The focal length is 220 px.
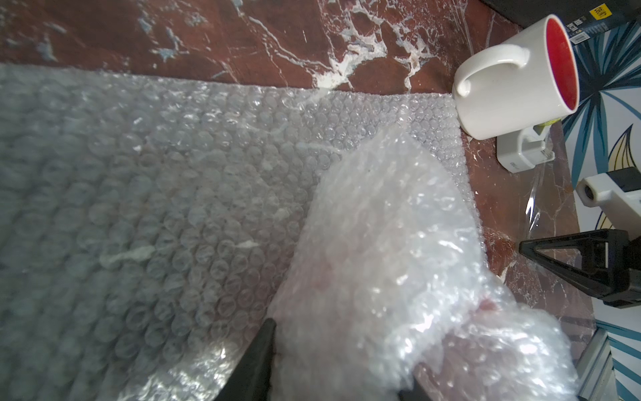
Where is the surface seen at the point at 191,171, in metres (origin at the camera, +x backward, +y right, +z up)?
(-0.120, -0.069, 0.014)

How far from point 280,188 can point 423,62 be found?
0.680 feet

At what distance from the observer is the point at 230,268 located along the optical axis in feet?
0.412

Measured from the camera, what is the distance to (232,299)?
0.408ft

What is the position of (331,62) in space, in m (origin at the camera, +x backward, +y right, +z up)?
(-0.174, 0.010, 0.100)

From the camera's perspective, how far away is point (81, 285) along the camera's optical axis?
96 mm

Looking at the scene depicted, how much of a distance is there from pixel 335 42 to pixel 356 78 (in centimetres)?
3.0

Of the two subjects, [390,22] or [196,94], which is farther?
[390,22]

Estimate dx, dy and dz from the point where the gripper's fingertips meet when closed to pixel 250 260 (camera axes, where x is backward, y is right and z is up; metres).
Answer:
(-0.036, -0.040, 0.017)

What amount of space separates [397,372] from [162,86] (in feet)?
0.510

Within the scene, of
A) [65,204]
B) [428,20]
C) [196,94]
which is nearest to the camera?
[65,204]

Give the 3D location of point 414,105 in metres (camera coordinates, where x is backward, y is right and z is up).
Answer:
(-0.221, 0.093, 0.087)

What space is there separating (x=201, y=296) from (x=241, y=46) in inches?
5.51

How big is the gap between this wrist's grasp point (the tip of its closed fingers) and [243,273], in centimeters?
5.6

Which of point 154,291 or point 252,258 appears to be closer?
point 154,291

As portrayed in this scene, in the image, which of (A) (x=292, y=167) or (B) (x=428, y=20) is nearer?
(A) (x=292, y=167)

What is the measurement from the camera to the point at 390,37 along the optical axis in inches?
8.36

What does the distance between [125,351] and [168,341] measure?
0.64 inches

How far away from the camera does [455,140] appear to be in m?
0.251

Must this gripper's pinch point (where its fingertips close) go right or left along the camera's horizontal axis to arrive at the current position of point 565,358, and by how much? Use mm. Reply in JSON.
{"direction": "right", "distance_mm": 94}

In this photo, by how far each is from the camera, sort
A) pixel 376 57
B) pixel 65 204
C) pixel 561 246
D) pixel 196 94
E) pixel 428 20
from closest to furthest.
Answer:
pixel 65 204
pixel 196 94
pixel 376 57
pixel 428 20
pixel 561 246

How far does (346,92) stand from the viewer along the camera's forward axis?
17.9 centimetres

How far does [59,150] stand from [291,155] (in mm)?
108

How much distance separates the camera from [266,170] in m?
0.141

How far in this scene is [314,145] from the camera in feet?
0.524

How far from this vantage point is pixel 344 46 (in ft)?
0.598

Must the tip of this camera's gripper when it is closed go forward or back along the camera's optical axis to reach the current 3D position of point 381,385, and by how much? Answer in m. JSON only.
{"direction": "back", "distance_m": 0.041}
